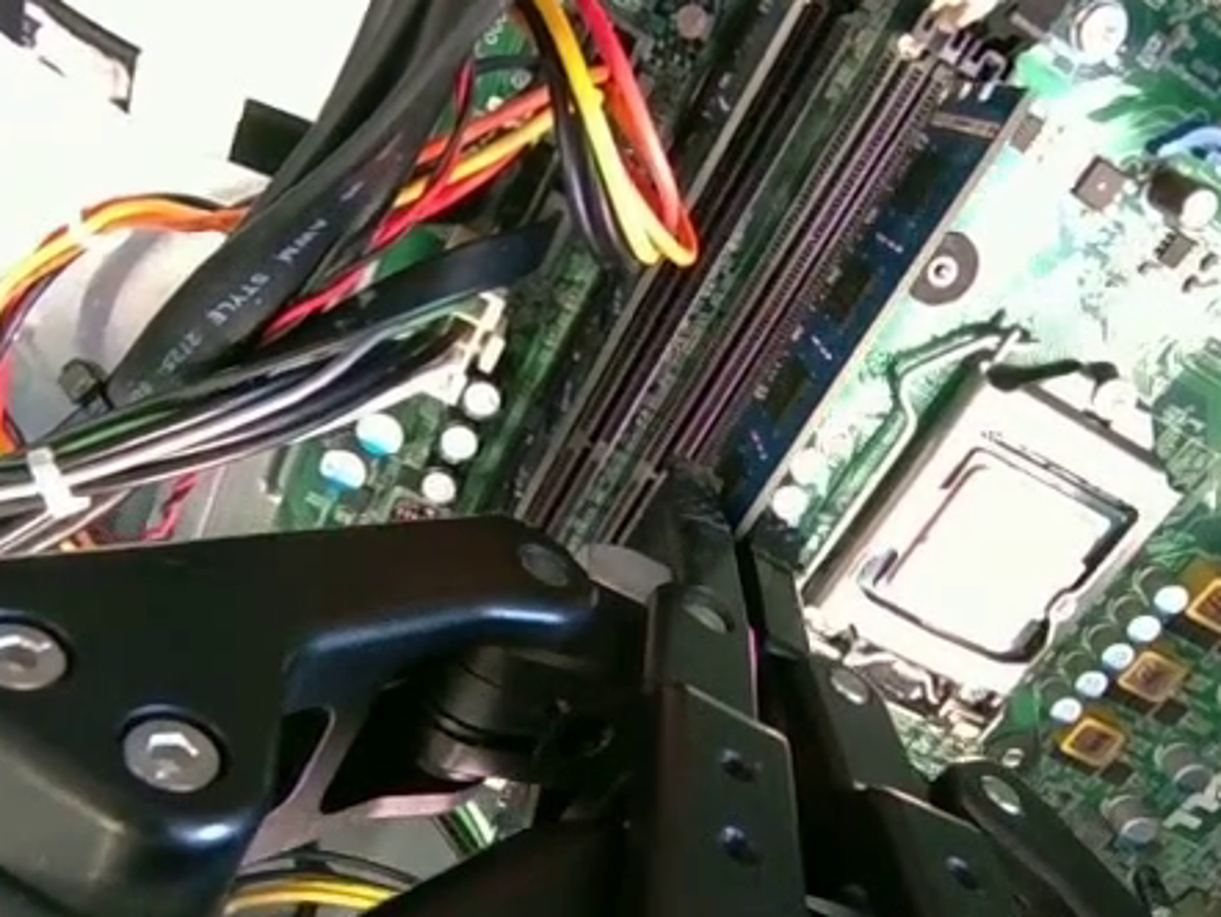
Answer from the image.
> How broad is the silver square processor?
Options: 1.2cm | 5.6cm | 2.6cm | 12.0cm
5.6cm
> Estimate how far from the lens the silver square processor is.
Options: 19.2cm | 13.3cm
19.2cm
